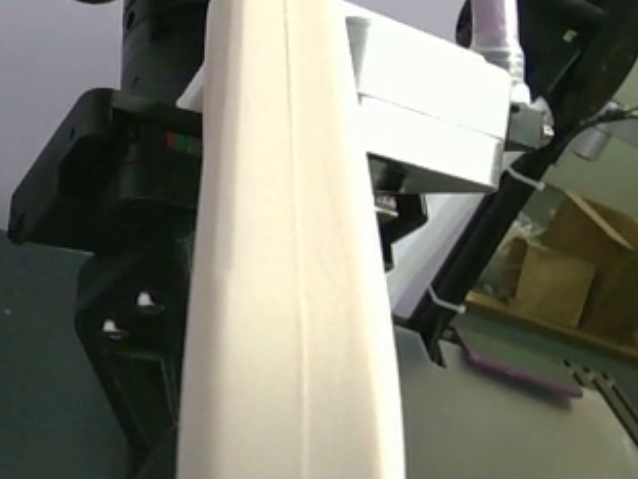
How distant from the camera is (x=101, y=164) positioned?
183mm

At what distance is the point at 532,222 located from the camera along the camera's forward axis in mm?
3194

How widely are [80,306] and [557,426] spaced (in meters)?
0.746

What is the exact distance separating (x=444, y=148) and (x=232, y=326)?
93 millimetres

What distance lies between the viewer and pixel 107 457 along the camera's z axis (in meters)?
0.539

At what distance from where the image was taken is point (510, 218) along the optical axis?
82.4 centimetres

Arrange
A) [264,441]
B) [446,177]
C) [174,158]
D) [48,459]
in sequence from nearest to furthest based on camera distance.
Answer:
[264,441]
[446,177]
[174,158]
[48,459]

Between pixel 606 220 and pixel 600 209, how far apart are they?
60 mm

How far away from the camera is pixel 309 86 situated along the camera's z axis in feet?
0.275

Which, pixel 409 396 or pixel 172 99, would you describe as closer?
pixel 172 99

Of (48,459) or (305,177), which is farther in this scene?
(48,459)

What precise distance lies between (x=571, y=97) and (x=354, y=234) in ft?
1.374

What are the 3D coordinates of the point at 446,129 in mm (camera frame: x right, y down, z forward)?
(23, -20, 148)

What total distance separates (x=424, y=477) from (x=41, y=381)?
32.0cm

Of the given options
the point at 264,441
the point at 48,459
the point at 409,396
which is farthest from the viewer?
the point at 409,396

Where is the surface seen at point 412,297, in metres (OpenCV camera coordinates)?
(0.100, 0.063, 0.894)

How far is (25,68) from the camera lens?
0.702m

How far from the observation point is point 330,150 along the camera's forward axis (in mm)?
79

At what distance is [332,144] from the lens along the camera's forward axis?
7.9cm

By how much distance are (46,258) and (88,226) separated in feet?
1.738

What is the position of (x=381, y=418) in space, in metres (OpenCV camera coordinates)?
(0.005, 0.014, 0.063)

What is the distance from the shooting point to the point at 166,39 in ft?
0.724

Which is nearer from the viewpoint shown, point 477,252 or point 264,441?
point 264,441
